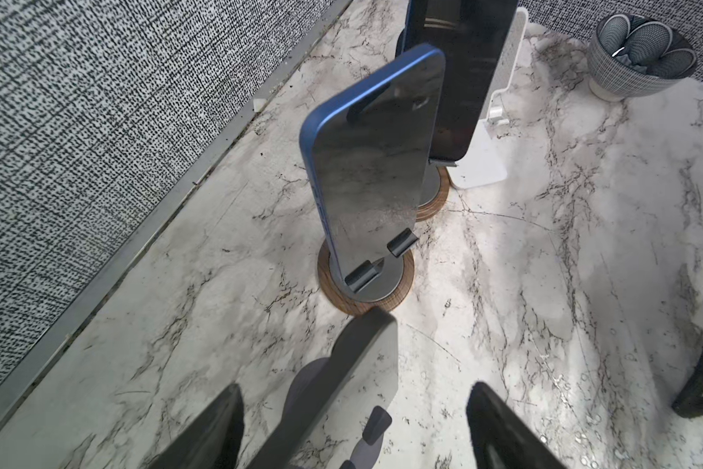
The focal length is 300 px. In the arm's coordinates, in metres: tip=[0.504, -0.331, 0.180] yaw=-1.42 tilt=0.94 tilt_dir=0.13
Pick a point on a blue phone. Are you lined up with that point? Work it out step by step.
Blue phone: at (372, 165)
Going straight down, the gripper lands at: (346, 397)
Error right in the picture ~ 0.011 m
Error up in the picture ~ 0.090 m
Picture right, in the arm's axes = (cos(yaw), sin(yaw)) = (cos(-1.42), sin(-1.42)) = (0.150, -0.989)
Picture up, in the arm's axes = (-sin(yaw), cos(yaw)) = (0.989, 0.150)
Move = error right * picture right + error up * picture up = 0.011 * (0.150, -0.989) + 0.090 * (0.989, 0.150) = (0.091, 0.003) m
Goal = tip + move = (0.504, -0.331) + (0.091, 0.003) = (0.595, -0.328) m
Distance to move = sqrt(0.091**2 + 0.003**2) = 0.091 m
Lined up (within 0.02 m)? 0.091 >= 0.02, so no
